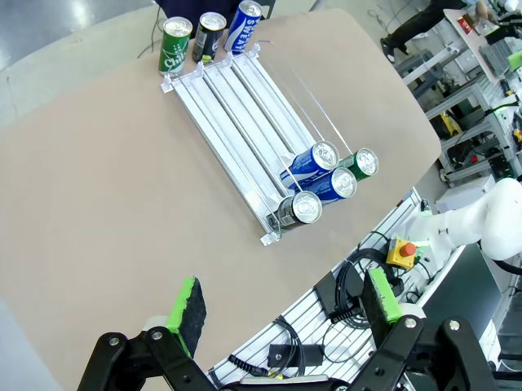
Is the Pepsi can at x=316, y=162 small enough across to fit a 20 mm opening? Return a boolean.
False
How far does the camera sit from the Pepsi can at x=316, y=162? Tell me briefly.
470 mm.
